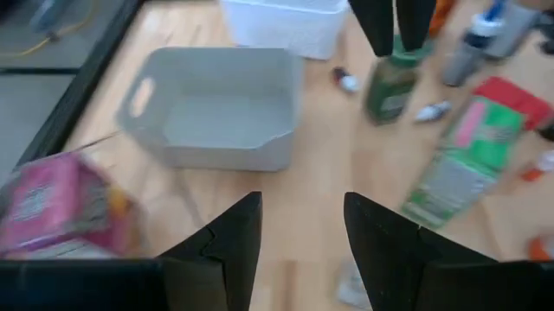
farther one between the spot at (73, 59) and the spot at (155, 161): The spot at (73, 59)
proximity winner the spot at (66, 247) vs the spot at (231, 20): The spot at (66, 247)
camera-to-spot at (237, 227) distance: 75 mm
